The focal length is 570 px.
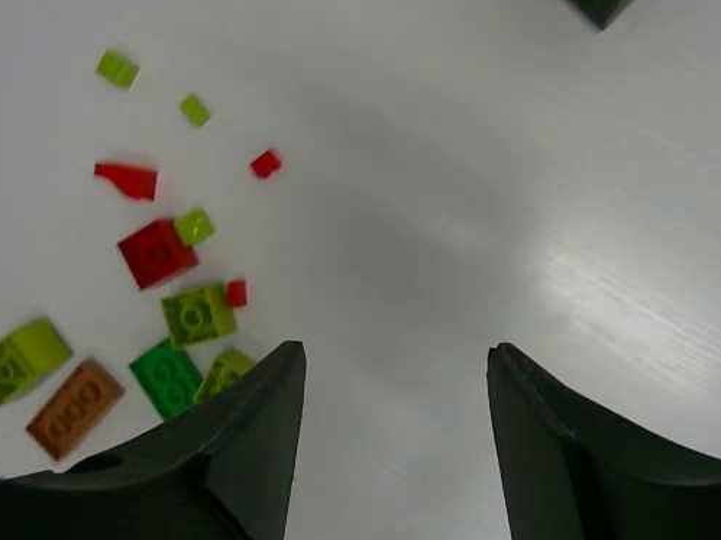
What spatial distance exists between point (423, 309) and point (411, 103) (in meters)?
0.116

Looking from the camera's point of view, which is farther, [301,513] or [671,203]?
[301,513]

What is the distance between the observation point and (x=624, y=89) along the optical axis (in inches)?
11.47

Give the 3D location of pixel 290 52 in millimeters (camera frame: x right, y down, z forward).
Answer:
(-40, -125, 331)

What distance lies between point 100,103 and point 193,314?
0.144 m

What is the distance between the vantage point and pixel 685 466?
0.065m

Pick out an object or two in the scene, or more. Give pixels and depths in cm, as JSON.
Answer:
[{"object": "red brick", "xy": [157, 252], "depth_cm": 34.0}, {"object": "green brick", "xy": [165, 377], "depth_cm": 36.0}, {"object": "orange-brown brick", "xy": [76, 408], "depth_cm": 37.2}]

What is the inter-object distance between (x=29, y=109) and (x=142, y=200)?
0.314ft

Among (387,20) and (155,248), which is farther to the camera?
(155,248)

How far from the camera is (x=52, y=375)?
0.387 meters

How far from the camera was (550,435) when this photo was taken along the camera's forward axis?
86mm

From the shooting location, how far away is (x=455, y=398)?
32.6cm

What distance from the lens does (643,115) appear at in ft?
0.952

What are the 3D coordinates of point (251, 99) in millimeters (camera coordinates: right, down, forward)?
(-64, -100, 339)

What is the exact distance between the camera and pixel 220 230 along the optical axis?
35.1 cm

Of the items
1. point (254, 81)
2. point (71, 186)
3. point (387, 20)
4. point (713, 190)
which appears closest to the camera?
point (713, 190)

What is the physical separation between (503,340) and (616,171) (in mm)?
111

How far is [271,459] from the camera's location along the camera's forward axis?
0.112m
